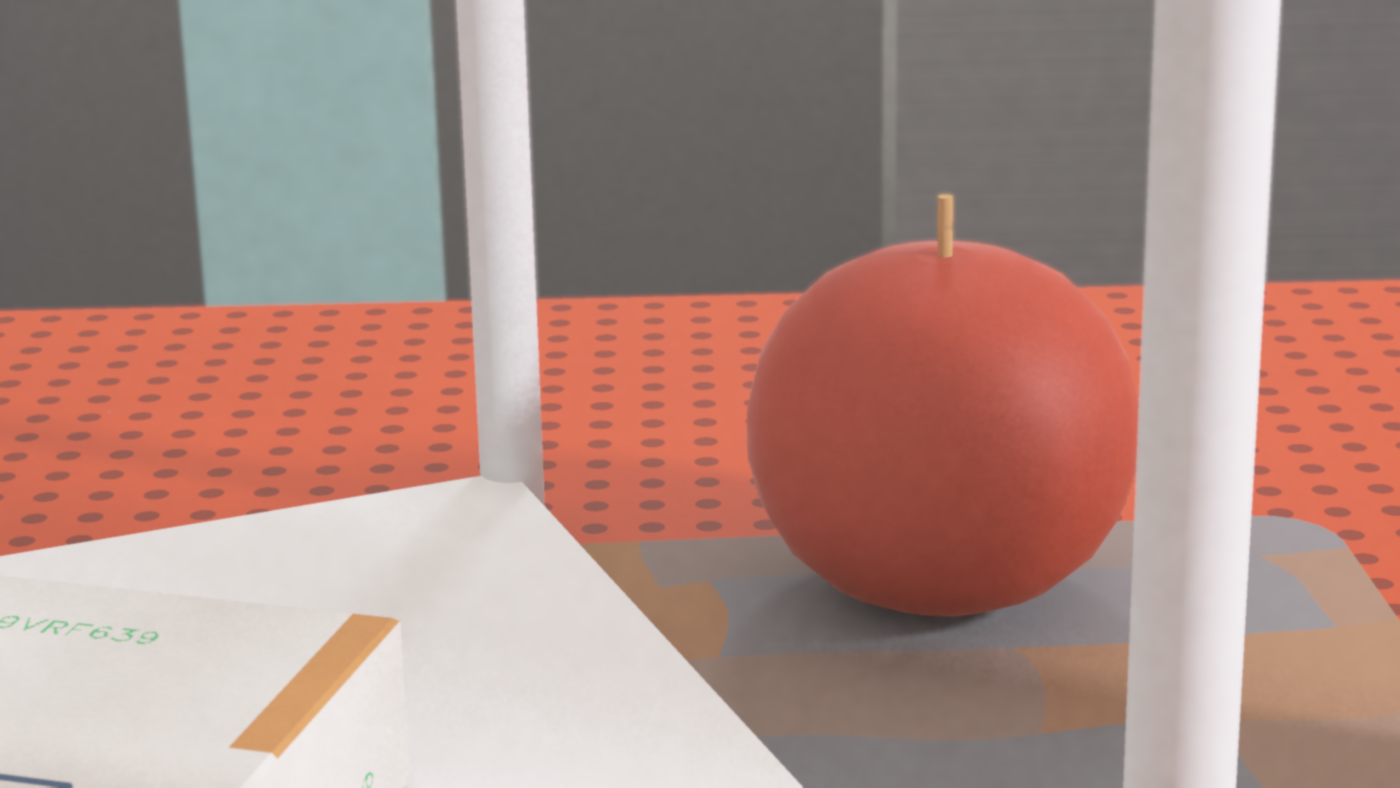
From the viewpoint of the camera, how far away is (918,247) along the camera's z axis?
1.516 ft

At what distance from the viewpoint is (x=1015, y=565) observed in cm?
44.4

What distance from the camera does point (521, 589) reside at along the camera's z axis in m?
0.46

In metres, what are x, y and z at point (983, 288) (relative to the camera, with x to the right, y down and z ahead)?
(0.046, -0.017, 0.445)

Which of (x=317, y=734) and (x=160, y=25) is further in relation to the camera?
(x=160, y=25)

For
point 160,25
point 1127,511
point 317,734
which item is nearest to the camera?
point 317,734

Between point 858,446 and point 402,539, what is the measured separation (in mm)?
89

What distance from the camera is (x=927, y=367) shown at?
1.430 ft

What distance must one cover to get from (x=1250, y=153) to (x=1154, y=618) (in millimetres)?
50

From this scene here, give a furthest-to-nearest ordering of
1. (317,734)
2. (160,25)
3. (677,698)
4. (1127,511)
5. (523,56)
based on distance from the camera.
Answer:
(160,25)
(1127,511)
(523,56)
(677,698)
(317,734)

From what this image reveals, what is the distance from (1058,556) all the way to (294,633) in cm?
13.3

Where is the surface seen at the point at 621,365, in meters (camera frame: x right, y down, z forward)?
(-0.017, -0.006, 0.591)

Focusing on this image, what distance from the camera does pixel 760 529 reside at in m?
0.51

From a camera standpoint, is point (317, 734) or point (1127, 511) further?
point (1127, 511)

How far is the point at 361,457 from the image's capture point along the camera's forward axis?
544 mm

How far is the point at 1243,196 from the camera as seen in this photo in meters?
0.26

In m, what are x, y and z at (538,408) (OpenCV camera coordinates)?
(-0.030, 0.003, 0.502)

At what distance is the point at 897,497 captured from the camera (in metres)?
0.44

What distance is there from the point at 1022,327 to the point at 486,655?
10.1cm

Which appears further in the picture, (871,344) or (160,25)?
(160,25)

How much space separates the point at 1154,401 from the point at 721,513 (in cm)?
24.7

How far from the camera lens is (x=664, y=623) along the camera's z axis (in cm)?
46.8

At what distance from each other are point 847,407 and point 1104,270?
2.67m
